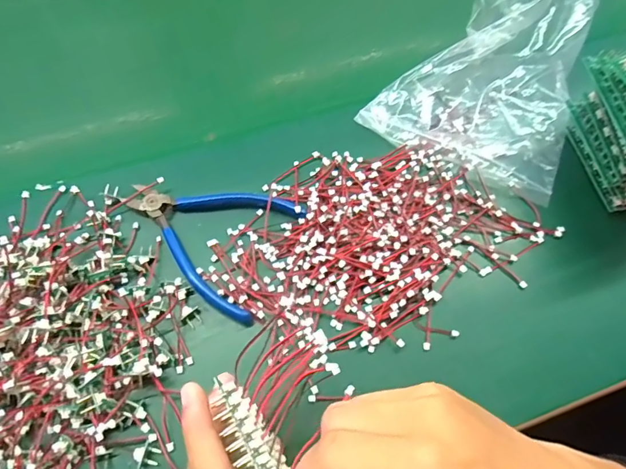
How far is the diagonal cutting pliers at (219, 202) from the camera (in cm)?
35.6
